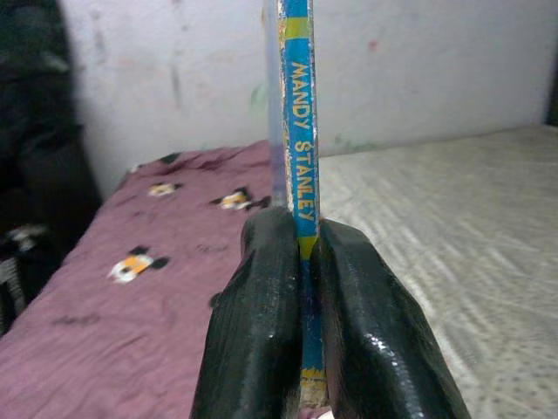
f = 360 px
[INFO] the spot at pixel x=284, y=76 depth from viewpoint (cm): 8.5
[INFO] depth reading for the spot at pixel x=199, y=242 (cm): 88.0
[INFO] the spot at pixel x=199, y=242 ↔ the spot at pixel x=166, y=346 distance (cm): 32.7
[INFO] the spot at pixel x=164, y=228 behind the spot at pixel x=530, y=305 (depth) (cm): 36.6
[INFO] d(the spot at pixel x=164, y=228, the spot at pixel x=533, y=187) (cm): 103.3
